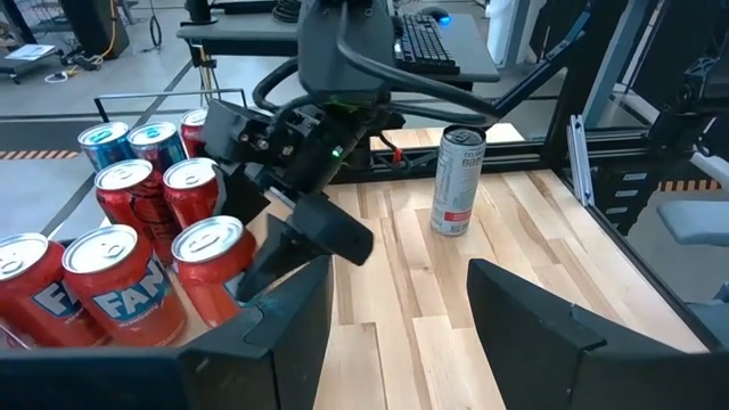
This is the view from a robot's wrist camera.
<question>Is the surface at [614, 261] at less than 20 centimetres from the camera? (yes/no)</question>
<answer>no</answer>
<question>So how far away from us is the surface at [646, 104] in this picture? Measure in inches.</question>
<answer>It's 104.8 inches away.</answer>
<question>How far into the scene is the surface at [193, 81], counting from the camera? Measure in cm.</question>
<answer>Estimated at 322.3 centimetres.</answer>
